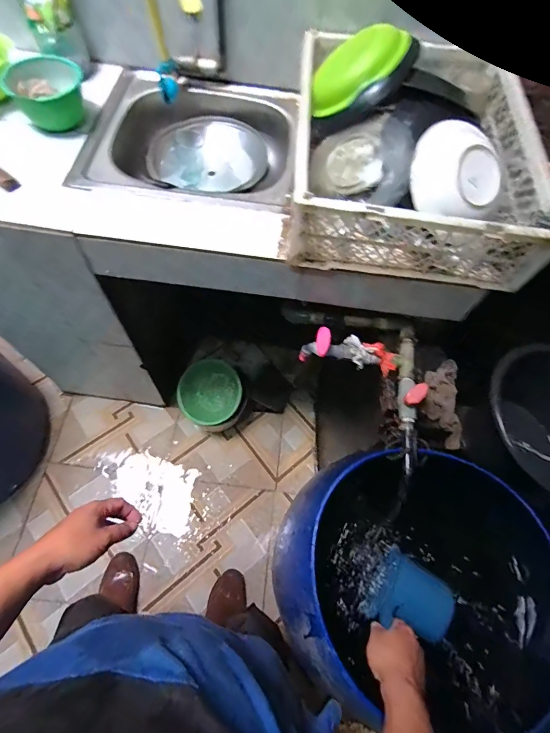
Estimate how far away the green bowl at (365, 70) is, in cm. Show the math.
Opposite edges: (311, 114), (412, 36)
True size ≈ 22.9 cm
Apparent size = √((412 - 311)² + (114 - 36)²) = 128 px
Focal length ≈ 370 px
Depth = focal length · true size / apparent size = 370 · 22.9 / 128 = 66.2 cm
